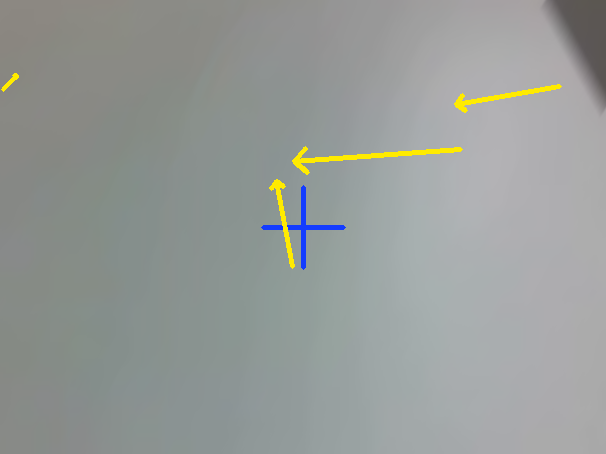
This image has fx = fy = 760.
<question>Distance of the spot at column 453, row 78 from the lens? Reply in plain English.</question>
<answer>40.2 cm from the camera.</answer>
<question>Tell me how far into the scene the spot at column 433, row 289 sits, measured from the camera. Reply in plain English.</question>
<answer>Estimated at 31.1 cm.</answer>
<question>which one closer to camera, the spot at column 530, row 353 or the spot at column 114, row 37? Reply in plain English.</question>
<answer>Looks like the spot at column 530, row 353.</answer>
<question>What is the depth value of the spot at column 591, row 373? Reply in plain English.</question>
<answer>Looks like 29.4 cm.</answer>
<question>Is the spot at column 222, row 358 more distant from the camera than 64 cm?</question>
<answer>No</answer>
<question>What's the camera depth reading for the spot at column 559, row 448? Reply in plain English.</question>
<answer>It's roughly 27.2 cm from the lens.</answer>
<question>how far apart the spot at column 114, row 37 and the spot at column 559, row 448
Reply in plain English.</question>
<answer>Approximately 28.2 cm.</answer>
